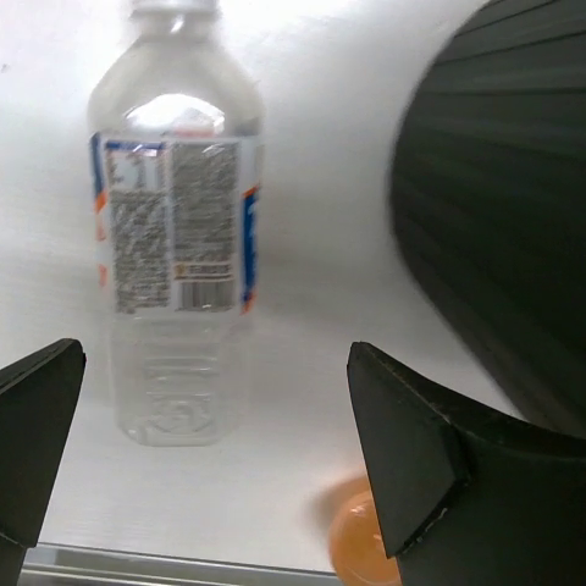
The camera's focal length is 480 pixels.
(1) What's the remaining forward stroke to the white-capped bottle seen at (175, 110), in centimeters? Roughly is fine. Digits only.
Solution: 7
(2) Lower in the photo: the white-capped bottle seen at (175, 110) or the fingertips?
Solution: the fingertips
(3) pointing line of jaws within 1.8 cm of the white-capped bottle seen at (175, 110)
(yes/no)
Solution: no
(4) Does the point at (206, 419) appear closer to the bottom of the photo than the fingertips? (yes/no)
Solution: yes
